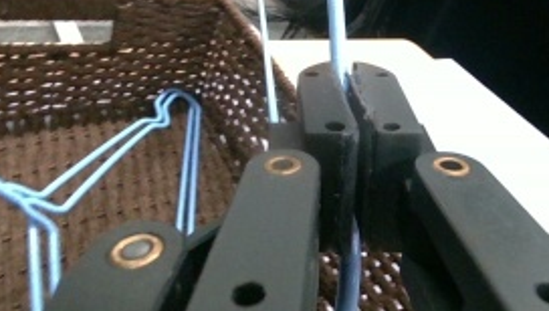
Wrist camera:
Hey, which is nearer the camera, the spot at pixel 453,17 or the spot at pixel 218,67?
The spot at pixel 218,67
Which of the spot at pixel 11,160 and the spot at pixel 360,104 is at the front, depth-wise?
The spot at pixel 360,104
Report the point-to-point distance between the spot at pixel 218,67 and the spot at pixel 118,261.
350mm
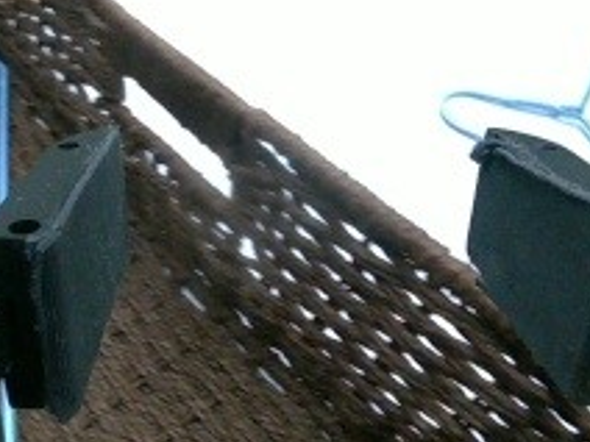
Hey, which is nearer the camera, the spot at pixel 157,257 or the spot at pixel 70,346?
The spot at pixel 70,346
Which of the spot at pixel 349,223 and the spot at pixel 276,332 is at the front, depth-wise?
The spot at pixel 349,223
Report the point-to-point distance between the spot at pixel 157,257 and the spot at pixel 321,304.
110mm
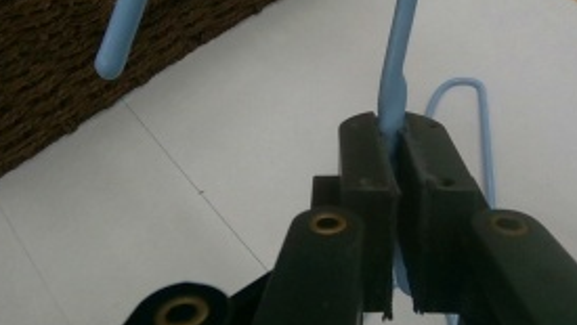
Hey, which is nearer the camera, the spot at pixel 454,124 or the spot at pixel 420,221?
The spot at pixel 420,221
Which of the spot at pixel 196,277 and the spot at pixel 420,233 is at the front, depth-wise?
The spot at pixel 420,233
Report the point-to-point distance between the spot at pixel 420,221 and the spot at pixel 196,277.
201mm
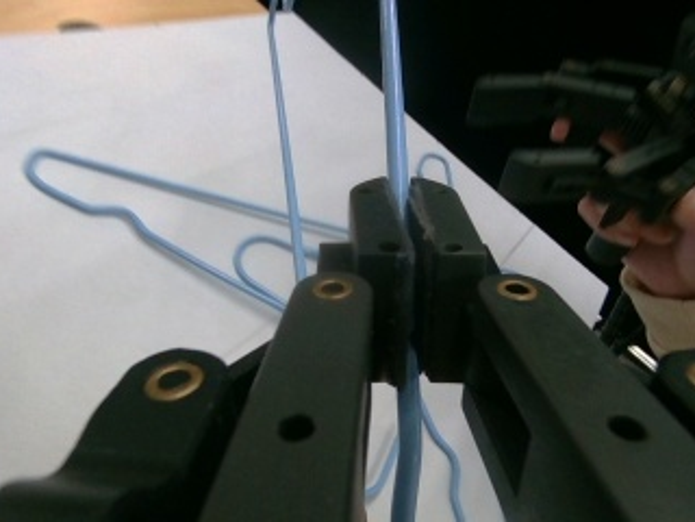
Hey, which is nearer the camera, the spot at pixel 570,296 or the spot at pixel 259,170?
The spot at pixel 259,170
Which of the spot at pixel 92,27 and the spot at pixel 359,227 is at the front, depth-wise?
The spot at pixel 359,227
Report the point-to-point distance between the spot at pixel 259,170 and the spot at pixel 92,27.
223mm
